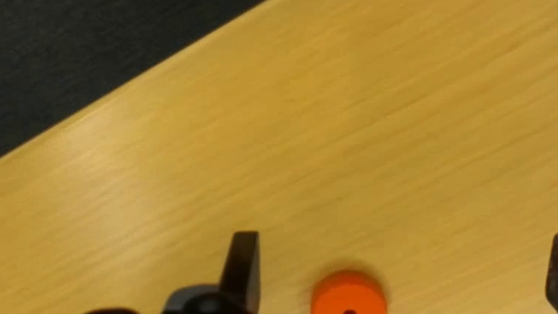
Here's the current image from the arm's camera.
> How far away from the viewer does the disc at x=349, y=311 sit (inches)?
10.3 in
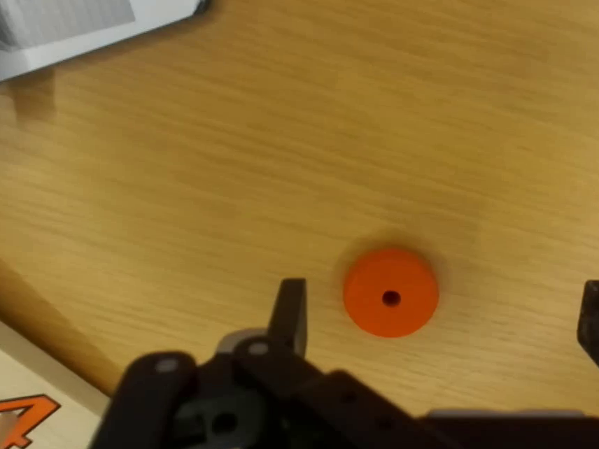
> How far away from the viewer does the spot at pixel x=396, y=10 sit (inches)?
6.7 in
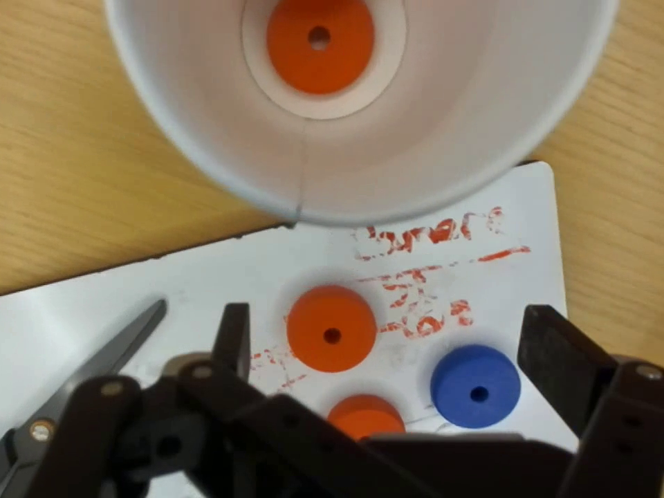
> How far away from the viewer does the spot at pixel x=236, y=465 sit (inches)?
3.7 in
